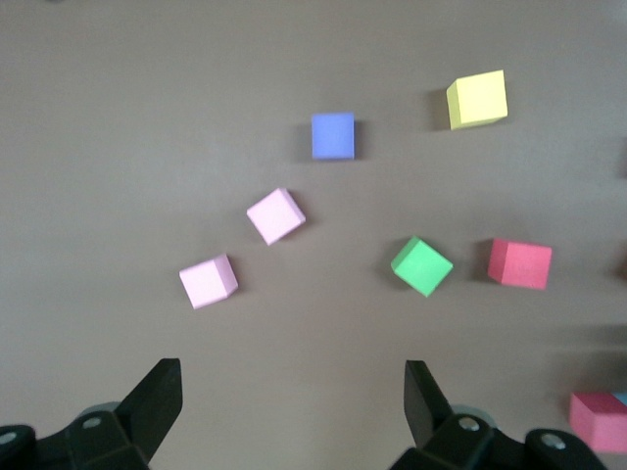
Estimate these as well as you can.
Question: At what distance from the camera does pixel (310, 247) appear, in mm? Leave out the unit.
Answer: 631

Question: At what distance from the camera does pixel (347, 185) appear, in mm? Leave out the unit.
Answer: 611

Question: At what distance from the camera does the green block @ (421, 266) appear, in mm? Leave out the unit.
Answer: 556

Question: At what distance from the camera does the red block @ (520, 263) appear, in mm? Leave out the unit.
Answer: 541

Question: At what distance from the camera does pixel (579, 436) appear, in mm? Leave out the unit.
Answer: 600

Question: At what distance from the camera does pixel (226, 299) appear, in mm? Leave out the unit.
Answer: 657

